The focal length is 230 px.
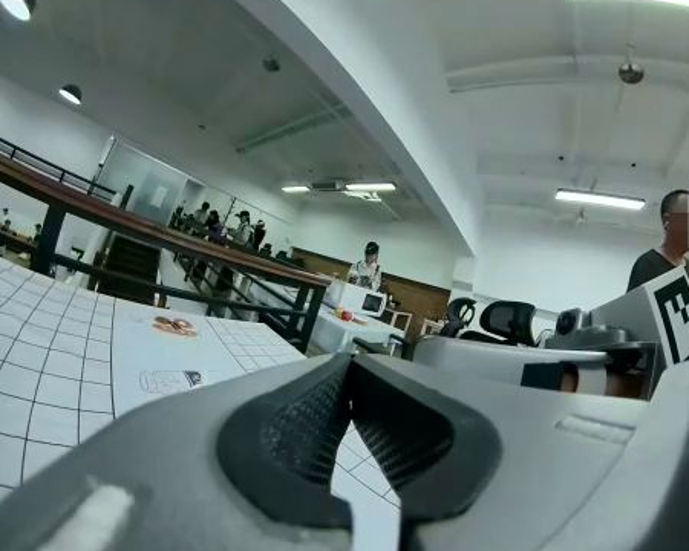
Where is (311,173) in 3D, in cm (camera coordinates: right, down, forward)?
(-66.0, -201.4, 426.9)

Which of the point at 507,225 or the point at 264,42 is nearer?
the point at 264,42

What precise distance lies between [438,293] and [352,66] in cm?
361.1

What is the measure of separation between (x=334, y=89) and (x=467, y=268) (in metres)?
3.414

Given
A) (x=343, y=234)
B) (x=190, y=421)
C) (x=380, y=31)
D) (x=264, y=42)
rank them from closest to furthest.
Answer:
(x=190, y=421) → (x=380, y=31) → (x=264, y=42) → (x=343, y=234)

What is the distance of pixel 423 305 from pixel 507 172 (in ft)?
8.168

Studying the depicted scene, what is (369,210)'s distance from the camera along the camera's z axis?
14.548 feet

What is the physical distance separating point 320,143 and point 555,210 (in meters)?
3.825

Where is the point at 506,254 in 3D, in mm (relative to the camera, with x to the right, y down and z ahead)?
(2586, -273, 3256)

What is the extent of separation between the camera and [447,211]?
2197 mm

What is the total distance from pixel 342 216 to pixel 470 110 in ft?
10.188

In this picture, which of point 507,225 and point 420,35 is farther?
point 507,225

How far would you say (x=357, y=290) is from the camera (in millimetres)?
1860

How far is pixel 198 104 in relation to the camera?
8.922ft

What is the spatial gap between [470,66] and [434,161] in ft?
3.211

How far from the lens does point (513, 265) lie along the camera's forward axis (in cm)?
317.3

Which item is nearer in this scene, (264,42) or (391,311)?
(264,42)

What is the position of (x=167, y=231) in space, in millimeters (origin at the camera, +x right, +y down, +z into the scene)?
(-606, -134, 669)

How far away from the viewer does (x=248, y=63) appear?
1.789m

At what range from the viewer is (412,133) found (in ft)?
4.694

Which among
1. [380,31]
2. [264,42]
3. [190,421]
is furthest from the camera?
[264,42]

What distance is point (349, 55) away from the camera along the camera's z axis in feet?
2.879

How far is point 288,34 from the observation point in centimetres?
72.1
